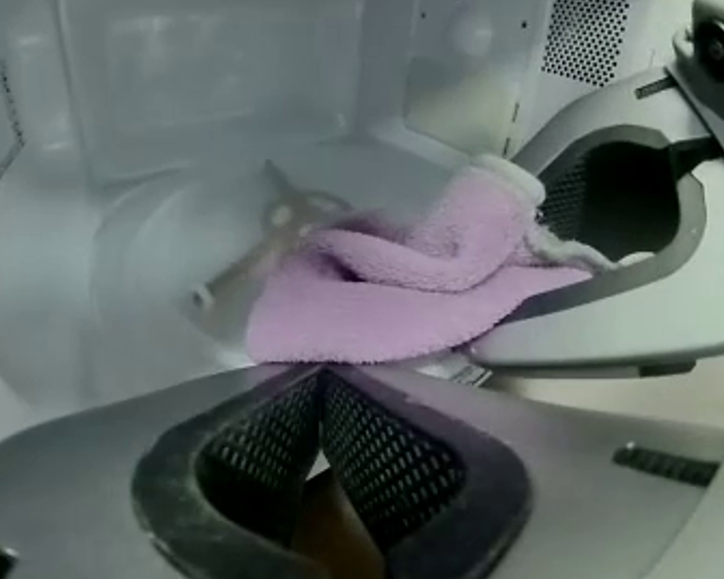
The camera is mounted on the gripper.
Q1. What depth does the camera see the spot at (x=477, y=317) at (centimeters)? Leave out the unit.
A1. 10

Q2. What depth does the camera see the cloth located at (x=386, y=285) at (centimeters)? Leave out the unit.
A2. 10

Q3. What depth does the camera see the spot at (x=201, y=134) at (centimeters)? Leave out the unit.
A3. 25

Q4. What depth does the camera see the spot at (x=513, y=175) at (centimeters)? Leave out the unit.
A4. 10

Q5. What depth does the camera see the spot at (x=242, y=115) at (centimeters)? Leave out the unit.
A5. 26

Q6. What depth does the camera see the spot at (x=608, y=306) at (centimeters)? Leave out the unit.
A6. 8

